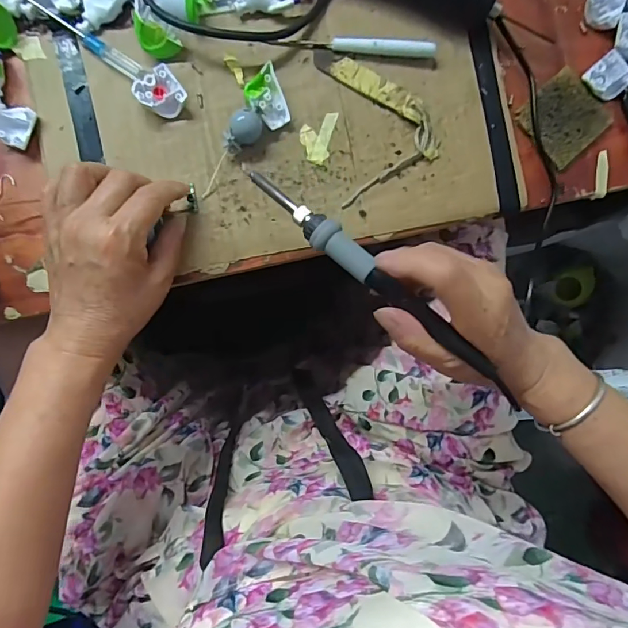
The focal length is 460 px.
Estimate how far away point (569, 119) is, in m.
0.36
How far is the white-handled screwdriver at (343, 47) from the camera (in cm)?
35.3
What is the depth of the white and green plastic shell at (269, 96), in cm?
34.9
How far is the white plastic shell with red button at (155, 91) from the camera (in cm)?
34.3
